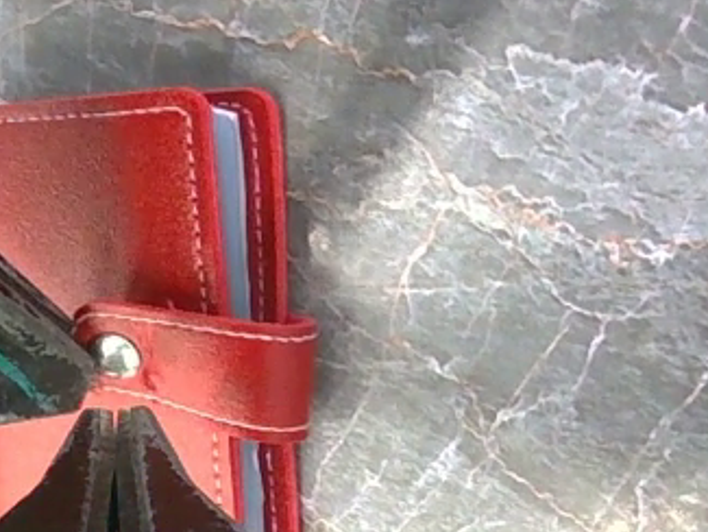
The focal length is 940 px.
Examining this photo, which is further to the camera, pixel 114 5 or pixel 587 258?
pixel 114 5

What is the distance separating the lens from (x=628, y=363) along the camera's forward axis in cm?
15.5

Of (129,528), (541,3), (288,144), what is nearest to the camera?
(129,528)

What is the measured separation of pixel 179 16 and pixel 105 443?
86 mm

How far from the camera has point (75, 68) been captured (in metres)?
0.18

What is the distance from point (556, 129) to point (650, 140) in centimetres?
1.3

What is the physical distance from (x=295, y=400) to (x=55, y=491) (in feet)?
0.22

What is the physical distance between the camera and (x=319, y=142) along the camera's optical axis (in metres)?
0.17

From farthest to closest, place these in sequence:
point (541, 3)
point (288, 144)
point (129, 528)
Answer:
point (288, 144) > point (541, 3) > point (129, 528)

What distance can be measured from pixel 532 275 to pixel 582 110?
0.03m

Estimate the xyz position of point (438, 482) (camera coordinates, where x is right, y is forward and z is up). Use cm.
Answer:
(1.4, 17.2, -3.8)

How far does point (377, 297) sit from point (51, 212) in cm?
6.2

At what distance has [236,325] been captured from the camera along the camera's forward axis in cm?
15.8

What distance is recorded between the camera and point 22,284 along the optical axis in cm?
14.8

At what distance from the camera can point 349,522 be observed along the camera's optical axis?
0.18 m

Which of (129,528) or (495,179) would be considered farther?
(495,179)

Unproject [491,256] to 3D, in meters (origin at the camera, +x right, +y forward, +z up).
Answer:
(0.021, 0.159, 0.001)

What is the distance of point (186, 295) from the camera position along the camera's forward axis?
161mm

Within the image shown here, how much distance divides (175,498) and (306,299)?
3.01 inches

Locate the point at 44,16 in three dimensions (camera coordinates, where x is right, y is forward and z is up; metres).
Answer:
(-0.062, 0.184, 0.051)

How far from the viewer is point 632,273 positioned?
15.2 cm

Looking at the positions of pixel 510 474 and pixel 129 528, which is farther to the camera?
pixel 510 474

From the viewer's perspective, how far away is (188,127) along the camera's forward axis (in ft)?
0.50
